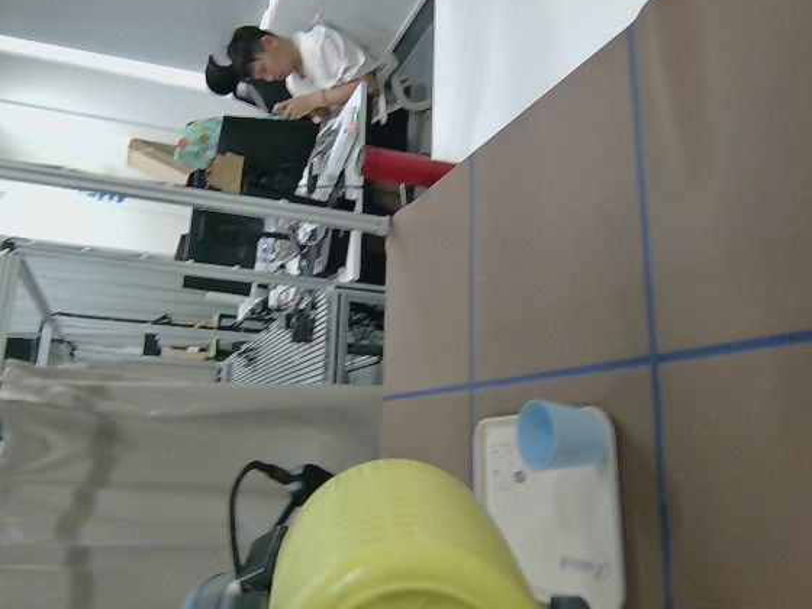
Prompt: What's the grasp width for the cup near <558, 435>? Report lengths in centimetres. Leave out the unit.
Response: 6.6

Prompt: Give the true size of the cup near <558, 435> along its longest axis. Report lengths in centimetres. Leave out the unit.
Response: 10.3

